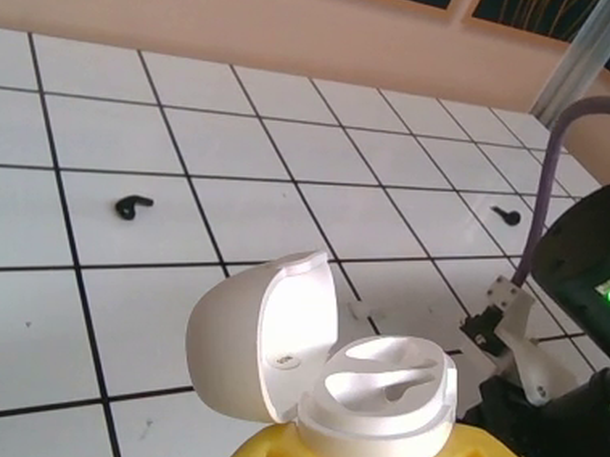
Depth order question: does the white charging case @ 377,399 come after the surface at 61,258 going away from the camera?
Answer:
no
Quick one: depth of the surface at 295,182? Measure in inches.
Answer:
Roughly 22.8 inches.
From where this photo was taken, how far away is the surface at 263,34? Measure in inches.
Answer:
The surface at 263,34 sits about 27.8 inches away.
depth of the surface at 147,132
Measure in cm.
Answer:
Approximately 55.3 centimetres.
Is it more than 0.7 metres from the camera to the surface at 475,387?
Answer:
no
